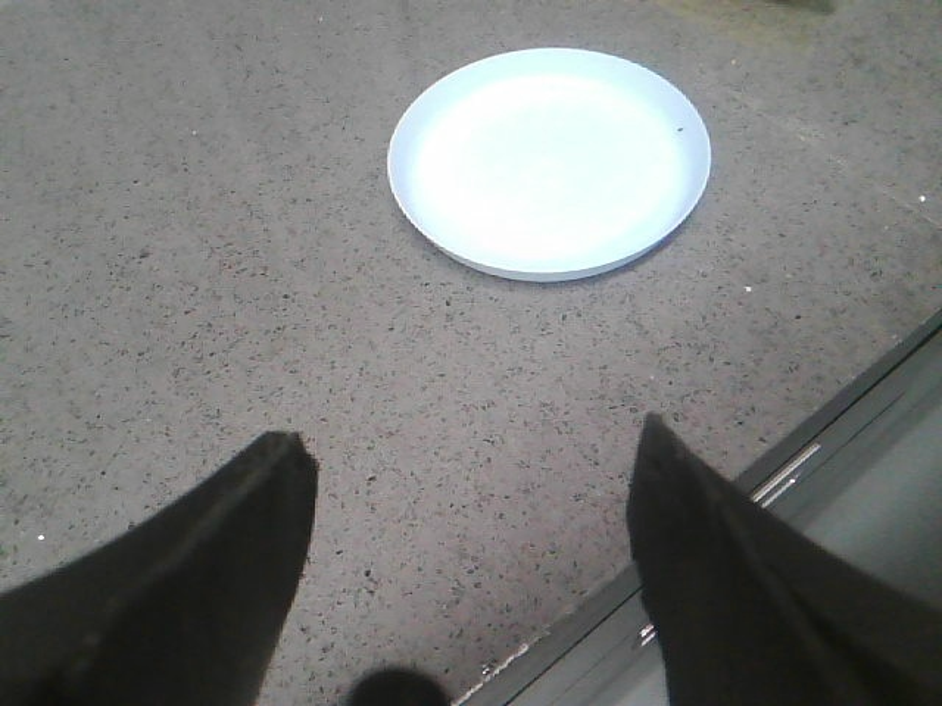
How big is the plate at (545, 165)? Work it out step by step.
Actual span ≈ 18.2 cm
Edges: (387, 164), (708, 164)
Span in the image = 708 - 387 = 321 px
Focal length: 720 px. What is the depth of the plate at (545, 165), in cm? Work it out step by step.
Distance from the camera = focal length × actual span / span in the image = 720 × 18.2 / 321 = 40.8 cm
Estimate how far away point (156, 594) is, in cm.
7.2
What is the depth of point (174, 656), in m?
0.076
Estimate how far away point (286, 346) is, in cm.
37.6
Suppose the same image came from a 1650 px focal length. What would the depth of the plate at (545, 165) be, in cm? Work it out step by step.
Distance from the camera = focal length × actual span / span in the image = 1650 × 18.2 / 321 = 93.6 cm
